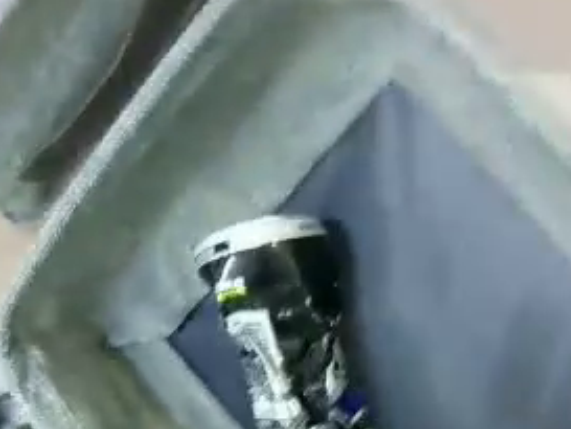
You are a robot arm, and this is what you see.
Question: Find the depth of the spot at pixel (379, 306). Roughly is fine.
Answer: approx. 31 centimetres

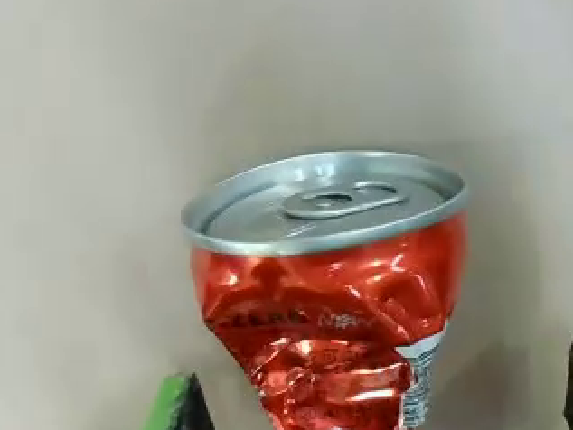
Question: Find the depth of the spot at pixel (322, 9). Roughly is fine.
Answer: approx. 13 centimetres

